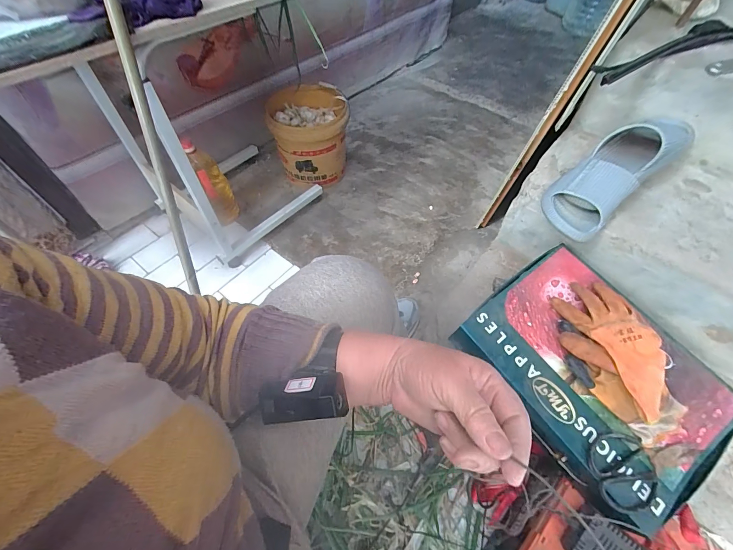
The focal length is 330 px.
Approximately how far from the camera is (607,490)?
448 millimetres

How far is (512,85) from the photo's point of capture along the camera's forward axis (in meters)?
1.45

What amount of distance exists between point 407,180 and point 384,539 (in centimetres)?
101.1

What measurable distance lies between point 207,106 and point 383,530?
1.17 metres

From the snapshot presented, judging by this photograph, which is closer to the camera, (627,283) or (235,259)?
(627,283)

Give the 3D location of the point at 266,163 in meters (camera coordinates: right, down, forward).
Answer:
(-0.375, -0.418, 1.225)

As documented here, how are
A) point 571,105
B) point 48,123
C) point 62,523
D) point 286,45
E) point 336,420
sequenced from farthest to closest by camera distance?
point 286,45, point 48,123, point 571,105, point 336,420, point 62,523

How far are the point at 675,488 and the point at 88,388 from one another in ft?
2.27

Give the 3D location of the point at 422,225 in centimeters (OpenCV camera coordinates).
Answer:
(18.0, -15.9, 105.9)

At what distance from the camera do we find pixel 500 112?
1.37 metres

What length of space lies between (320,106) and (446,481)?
110.1 cm

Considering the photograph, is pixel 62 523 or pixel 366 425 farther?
pixel 366 425

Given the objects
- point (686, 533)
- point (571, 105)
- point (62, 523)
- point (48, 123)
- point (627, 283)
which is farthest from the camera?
point (48, 123)

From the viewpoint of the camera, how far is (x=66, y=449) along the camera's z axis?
5.72 inches

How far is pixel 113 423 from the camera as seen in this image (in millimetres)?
167

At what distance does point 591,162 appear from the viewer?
1.876 feet

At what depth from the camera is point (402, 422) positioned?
74.0 cm

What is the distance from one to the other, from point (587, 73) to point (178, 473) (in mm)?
831

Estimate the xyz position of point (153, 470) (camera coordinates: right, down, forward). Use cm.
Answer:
(-11.0, 10.1, 16.9)

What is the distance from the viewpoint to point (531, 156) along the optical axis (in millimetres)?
803

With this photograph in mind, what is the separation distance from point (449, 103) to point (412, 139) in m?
0.25

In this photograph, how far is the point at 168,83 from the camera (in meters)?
0.93

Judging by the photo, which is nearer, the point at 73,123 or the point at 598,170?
the point at 598,170
